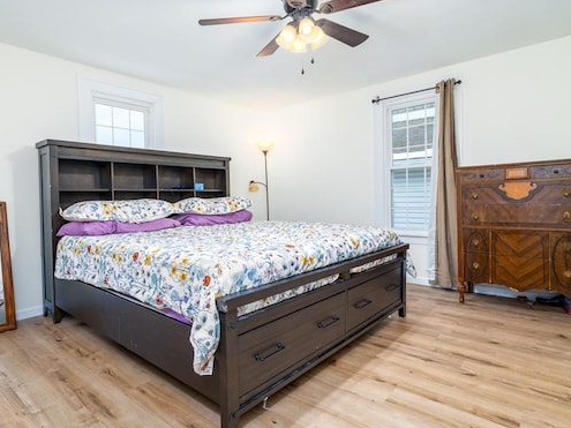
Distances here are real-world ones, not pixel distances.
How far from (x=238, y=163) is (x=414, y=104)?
239 cm

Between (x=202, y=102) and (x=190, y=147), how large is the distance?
643 millimetres

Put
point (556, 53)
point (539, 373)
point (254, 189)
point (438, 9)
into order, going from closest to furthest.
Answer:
point (539, 373)
point (438, 9)
point (556, 53)
point (254, 189)

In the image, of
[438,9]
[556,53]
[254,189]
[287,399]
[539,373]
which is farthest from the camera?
[254,189]

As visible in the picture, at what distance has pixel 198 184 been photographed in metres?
3.94

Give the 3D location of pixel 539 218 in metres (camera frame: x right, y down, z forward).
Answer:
(2.08, 0.03, 2.97)

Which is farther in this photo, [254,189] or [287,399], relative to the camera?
[254,189]

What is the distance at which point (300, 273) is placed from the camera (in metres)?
1.84

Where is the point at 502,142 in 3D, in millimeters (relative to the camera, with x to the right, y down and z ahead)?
(2122, -711, 3505)

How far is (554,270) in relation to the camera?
2925 mm

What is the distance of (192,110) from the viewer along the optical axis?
4.18m

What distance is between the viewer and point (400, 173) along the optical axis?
13.6 feet

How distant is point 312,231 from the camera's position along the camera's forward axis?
266 cm

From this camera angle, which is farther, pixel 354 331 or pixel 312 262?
pixel 354 331

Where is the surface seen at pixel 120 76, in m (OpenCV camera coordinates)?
(-1.77, -1.47, 3.44)

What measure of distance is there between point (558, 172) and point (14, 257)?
15.0 ft

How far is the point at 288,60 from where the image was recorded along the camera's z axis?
3.29m

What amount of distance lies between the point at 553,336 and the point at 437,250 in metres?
1.31

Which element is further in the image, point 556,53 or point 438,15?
point 556,53

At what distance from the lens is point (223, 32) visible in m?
2.67

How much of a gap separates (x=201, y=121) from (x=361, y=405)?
3671 millimetres

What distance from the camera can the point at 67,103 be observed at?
120 inches

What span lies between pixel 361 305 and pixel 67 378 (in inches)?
73.3
